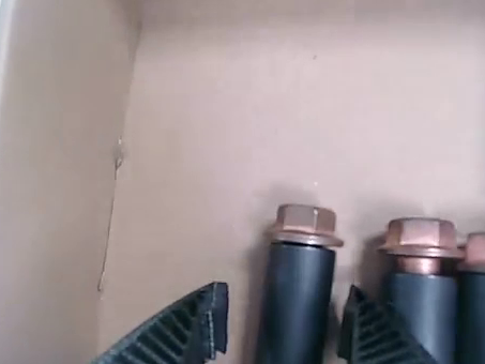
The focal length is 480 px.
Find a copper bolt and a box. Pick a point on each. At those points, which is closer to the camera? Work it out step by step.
Copper bolt: at (421, 241), depth: about 13.2 cm
Box: at (160, 112), depth: about 18.0 cm
Compare the depths: 13.2 < 18.0
Answer: copper bolt
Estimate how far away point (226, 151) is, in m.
0.172
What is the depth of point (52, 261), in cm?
15.1
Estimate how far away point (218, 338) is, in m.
0.135
